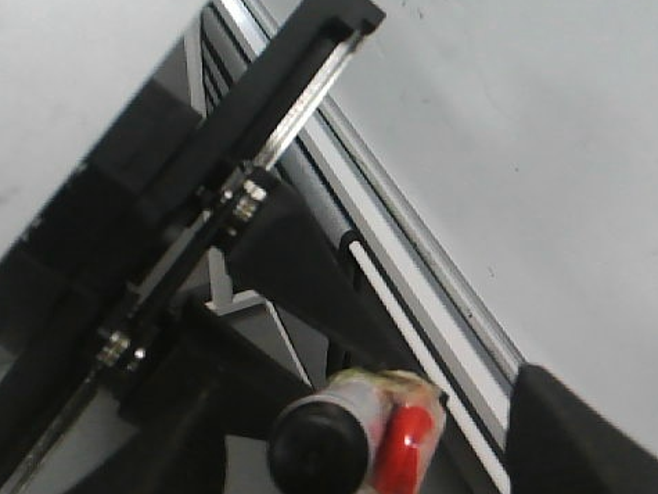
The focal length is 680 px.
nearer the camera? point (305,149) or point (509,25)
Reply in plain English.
Should be point (509,25).
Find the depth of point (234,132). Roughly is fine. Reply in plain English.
It's roughly 0.16 m from the lens.
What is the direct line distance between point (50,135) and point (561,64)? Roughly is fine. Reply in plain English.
0.23 m
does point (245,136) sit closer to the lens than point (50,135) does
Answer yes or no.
no
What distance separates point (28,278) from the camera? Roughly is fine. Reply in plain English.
Roughly 0.15 m.
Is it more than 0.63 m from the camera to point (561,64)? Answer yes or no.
no
